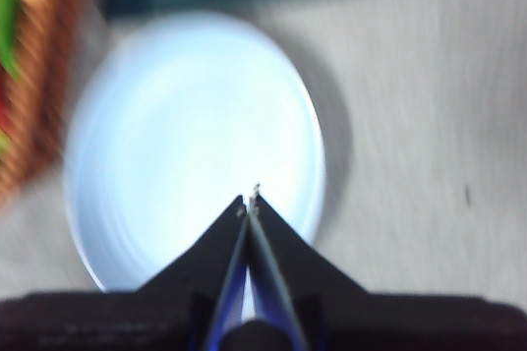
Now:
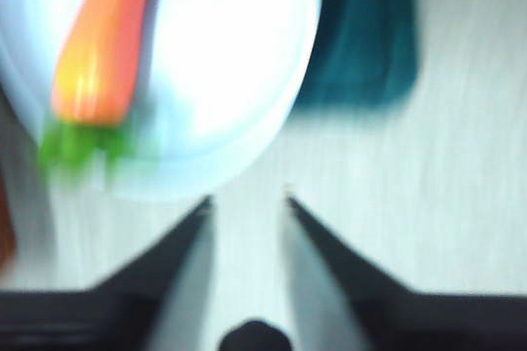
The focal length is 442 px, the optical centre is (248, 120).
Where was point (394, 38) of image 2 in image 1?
out of view
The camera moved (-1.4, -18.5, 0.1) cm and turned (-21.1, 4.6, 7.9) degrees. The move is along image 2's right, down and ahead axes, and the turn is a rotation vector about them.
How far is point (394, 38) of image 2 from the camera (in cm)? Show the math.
Same point in image 1: out of view, so can't triangulate
Depth by eye ≈ 19.7 cm
